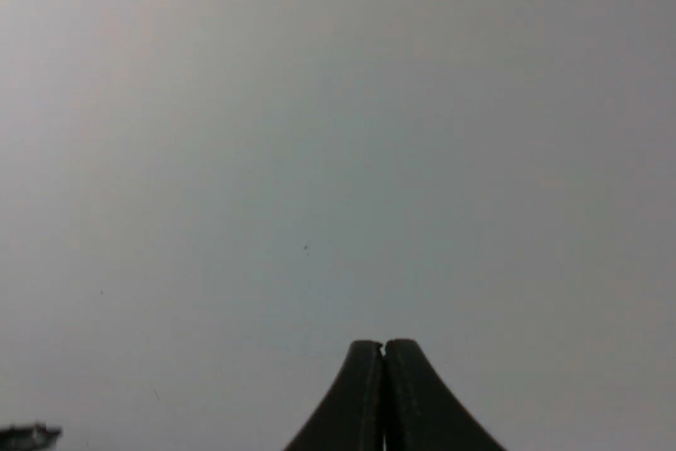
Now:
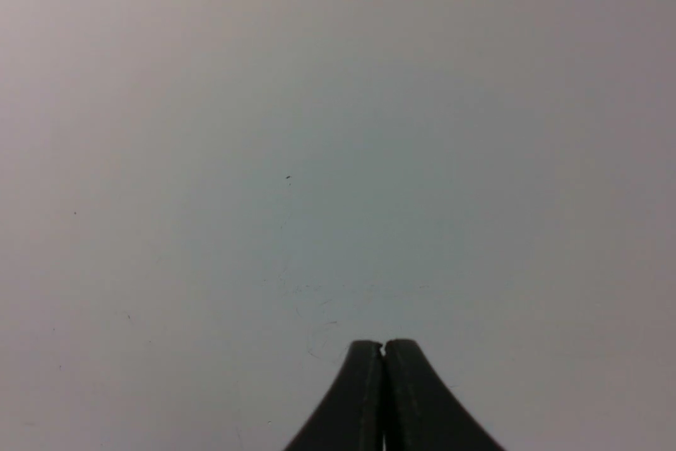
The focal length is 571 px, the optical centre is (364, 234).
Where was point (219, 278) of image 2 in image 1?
[247, 357]
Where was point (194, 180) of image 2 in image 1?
[221, 262]
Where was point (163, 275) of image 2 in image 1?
[193, 355]
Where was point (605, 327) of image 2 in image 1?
[636, 393]
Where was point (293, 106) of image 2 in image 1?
[314, 188]
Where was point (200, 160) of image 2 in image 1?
[227, 243]
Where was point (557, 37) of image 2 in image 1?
[562, 112]
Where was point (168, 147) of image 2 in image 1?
[197, 232]
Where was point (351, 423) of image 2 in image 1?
on the gripper
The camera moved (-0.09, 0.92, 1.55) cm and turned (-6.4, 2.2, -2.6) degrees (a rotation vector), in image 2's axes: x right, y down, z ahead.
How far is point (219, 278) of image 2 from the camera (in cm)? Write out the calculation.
Match in image 1: (247, 357)
Lens distortion: small
Without the rotation = (247, 357) rotated by (6.4, -2.2, 2.6) degrees = (222, 287)
Parallax in y = 287 - 278 = 9 px, too small to triangulate
Depth ~ 60.1 cm
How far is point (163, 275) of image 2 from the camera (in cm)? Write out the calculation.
Match in image 1: (193, 355)
Lens distortion: small
Without the rotation = (193, 355) rotated by (6.4, -2.2, 2.6) degrees = (168, 282)
Parallax in y = 282 - 275 = 7 px, too small to triangulate
Depth ~ 61.3 cm
